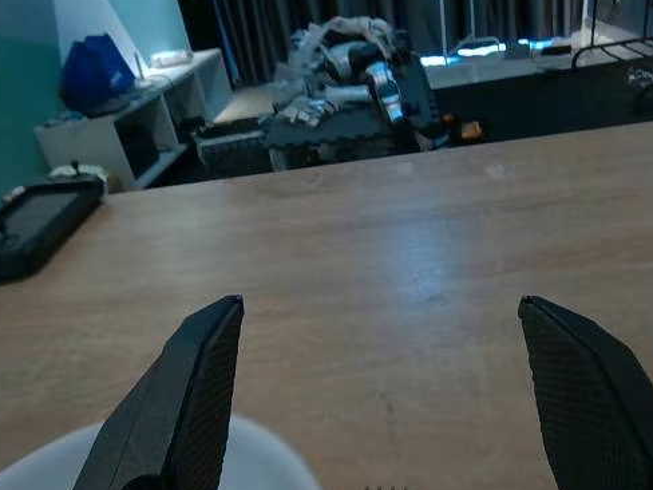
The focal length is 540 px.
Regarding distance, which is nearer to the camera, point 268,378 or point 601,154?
point 268,378

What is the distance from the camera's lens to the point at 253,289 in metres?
0.372

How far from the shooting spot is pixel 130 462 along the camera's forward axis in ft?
0.220

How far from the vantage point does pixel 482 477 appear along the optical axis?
0.208 m

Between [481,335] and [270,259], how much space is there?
178 millimetres

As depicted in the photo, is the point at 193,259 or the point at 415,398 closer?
the point at 415,398

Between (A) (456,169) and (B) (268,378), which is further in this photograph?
(A) (456,169)

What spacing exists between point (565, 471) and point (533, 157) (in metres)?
0.447

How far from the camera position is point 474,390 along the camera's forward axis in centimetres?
24.9

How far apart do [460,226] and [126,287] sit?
0.255m

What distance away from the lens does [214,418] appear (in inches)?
3.42

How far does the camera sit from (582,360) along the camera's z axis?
8.2cm

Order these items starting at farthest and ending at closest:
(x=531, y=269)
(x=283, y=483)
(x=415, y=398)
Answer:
(x=531, y=269) > (x=415, y=398) > (x=283, y=483)

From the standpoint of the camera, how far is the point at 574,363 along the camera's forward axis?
0.281 ft

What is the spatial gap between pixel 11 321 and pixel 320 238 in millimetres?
236

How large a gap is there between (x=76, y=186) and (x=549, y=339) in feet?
1.977

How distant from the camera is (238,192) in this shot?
56.5 centimetres

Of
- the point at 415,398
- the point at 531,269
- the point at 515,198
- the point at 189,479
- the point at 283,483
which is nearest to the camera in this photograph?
the point at 189,479

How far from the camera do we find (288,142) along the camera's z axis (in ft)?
4.457

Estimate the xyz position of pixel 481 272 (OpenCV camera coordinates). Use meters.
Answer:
(0.096, 0.017, 0.339)

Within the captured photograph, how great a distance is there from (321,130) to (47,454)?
1209 millimetres

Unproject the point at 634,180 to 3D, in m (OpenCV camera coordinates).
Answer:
(0.234, -0.049, 0.412)

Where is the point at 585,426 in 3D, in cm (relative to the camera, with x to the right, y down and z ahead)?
(3.9, 2.7, 8.2)
